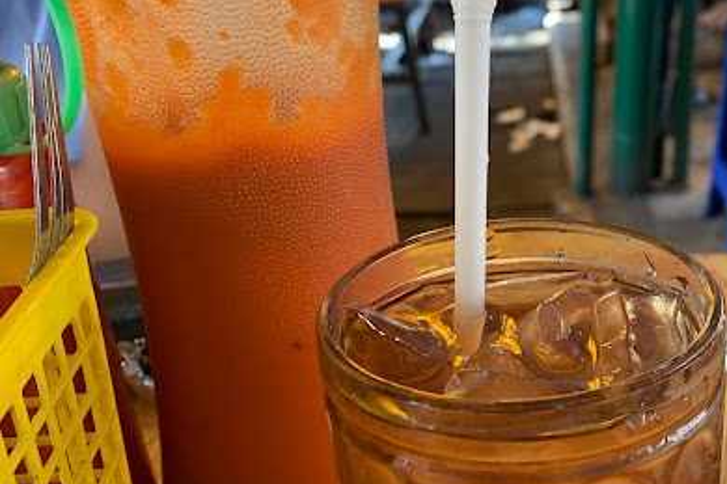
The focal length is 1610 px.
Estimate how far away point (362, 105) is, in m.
0.43
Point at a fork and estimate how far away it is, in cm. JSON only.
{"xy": [47, 159], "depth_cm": 36.7}
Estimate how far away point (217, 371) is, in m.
0.44
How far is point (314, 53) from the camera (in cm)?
41.5
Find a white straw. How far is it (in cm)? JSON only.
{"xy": [474, 90], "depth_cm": 35.0}
